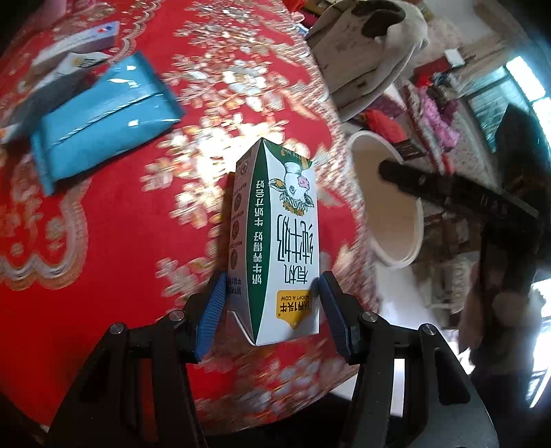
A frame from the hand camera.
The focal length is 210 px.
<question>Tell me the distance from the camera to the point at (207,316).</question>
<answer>0.082 m</answer>
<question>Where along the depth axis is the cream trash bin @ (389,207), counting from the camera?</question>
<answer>0.462 m</answer>
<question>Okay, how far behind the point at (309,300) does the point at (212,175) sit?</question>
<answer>0.036 m</answer>
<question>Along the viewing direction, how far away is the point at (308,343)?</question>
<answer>0.155 m</answer>
